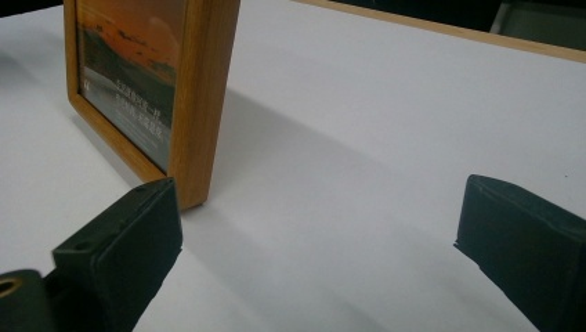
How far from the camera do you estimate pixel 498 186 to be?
78mm

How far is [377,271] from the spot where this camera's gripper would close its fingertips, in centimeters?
6.2

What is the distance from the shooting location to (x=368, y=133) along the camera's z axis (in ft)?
0.719

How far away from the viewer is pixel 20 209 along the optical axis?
0.571 feet

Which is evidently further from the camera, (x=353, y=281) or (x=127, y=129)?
(x=127, y=129)

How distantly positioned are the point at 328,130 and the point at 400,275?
4.55 inches

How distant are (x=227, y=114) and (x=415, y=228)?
0.529 feet

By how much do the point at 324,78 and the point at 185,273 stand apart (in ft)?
0.682

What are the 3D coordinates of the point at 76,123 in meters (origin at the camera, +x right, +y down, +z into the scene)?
(-0.171, -0.033, 0.237)

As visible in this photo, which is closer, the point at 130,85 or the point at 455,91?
the point at 130,85

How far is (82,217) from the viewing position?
0.552 feet

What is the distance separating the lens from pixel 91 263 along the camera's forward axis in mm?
56

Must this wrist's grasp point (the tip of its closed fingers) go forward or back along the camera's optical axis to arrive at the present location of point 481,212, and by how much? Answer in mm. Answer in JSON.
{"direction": "back", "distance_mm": 35}

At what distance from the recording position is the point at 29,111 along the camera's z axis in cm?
25.1

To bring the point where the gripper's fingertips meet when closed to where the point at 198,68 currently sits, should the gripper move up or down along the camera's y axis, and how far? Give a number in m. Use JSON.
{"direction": "up", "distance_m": 0.049}

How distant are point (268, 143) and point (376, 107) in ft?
0.315

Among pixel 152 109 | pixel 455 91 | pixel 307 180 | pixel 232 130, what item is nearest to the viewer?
pixel 152 109

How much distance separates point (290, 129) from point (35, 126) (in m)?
0.201

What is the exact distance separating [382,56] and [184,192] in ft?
0.829

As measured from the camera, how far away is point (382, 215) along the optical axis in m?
0.166

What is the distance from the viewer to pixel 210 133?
0.151 m

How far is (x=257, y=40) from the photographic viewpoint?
348 mm

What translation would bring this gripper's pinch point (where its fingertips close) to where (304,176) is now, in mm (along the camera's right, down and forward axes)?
(-1, 0, 76)

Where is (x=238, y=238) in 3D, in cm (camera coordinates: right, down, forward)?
(-2.8, 3.8, 15.7)

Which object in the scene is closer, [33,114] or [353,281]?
[353,281]

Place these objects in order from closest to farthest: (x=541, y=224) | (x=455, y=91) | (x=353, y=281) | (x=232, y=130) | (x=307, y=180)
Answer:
(x=541, y=224) → (x=353, y=281) → (x=307, y=180) → (x=232, y=130) → (x=455, y=91)

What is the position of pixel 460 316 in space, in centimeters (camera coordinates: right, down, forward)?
(7.2, 6.4, 12.7)
